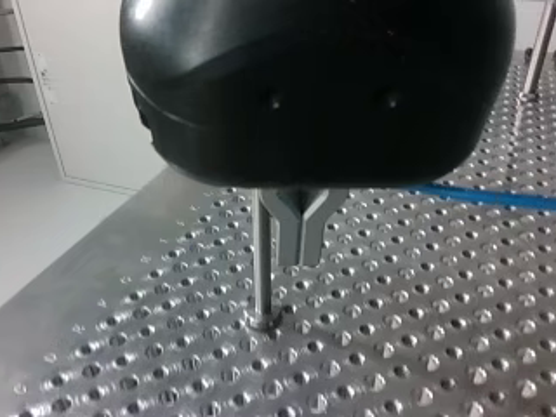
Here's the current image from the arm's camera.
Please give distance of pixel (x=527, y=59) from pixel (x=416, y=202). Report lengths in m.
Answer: 0.335
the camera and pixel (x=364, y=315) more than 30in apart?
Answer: no
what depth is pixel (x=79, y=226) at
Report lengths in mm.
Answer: 1540
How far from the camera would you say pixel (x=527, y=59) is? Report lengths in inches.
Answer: 23.3
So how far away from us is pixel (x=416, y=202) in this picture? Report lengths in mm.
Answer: 357
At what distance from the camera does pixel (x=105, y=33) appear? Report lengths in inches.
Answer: 54.3
